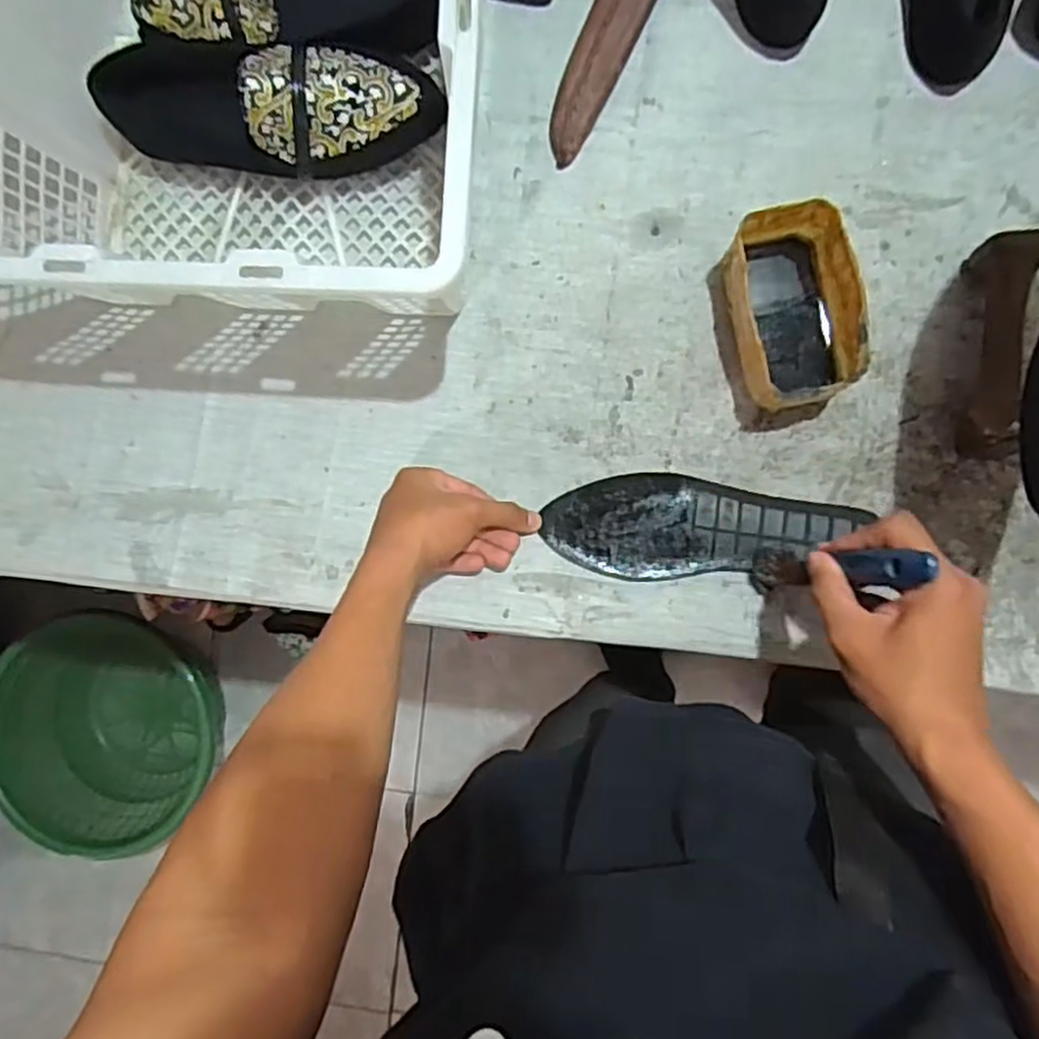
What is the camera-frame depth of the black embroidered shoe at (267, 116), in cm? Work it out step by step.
Edges: (94, 103), (447, 116)
True size parallel to the image plane ≈ 25.5 cm
Size in the image = sqrt((447 - 94)^2 + (116 - 103)^2) = 353 px
Focal length ≈ 760 px
Distance = focal length * true size / size in the image = 760 * 25.5 / 353 = 54.9 cm
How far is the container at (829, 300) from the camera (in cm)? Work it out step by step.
Edges: (774, 206), (816, 406)
True size parallel to the image plane ≈ 14.3 cm
Size in the image = sqrt((816 - 774)^2 + (406 - 206)^2) = 204 px
Distance = focal length * true size / size in the image = 760 * 14.3 / 204 = 53.3 cm
